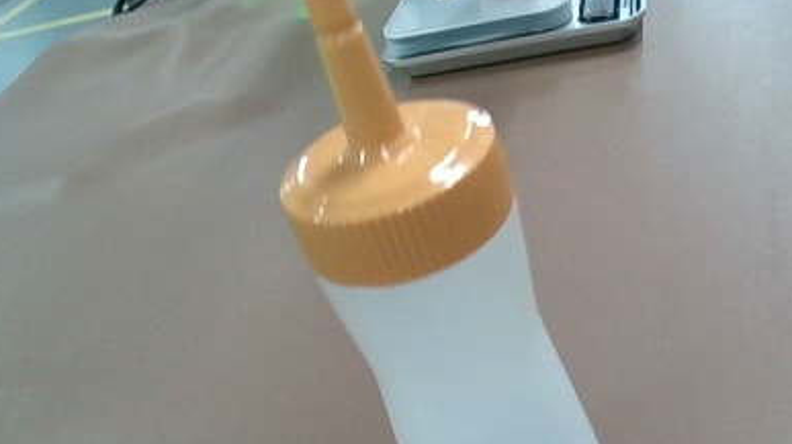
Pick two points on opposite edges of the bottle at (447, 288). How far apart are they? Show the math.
True span ≈ 4.7 cm
Edges: (348, 328), (526, 257)
Apparent span = √((526 − 348)² + (328 − 257)²) = 192 px
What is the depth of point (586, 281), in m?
0.384
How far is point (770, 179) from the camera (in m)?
0.412
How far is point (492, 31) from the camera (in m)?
0.581
